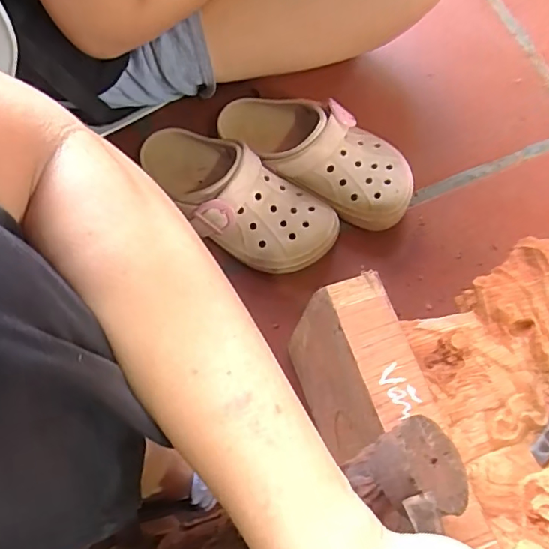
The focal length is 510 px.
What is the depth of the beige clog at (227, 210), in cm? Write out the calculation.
Edges: (148, 137), (319, 259)
Actual size ≈ 23.3 cm
Apparent size = √((319 - 148)² + (259 - 137)²) = 210 px
Distance = focal length · actual size / apparent size = 510 · 23.3 / 210 = 56.6 cm
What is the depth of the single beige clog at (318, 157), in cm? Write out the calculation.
Edges: (230, 102), (402, 217)
Actual size ≈ 24.3 cm
Apparent size = √((402 - 230)² + (217 - 102)²) = 207 px
Distance = focal length · actual size / apparent size = 510 · 24.3 / 207 = 59.9 cm
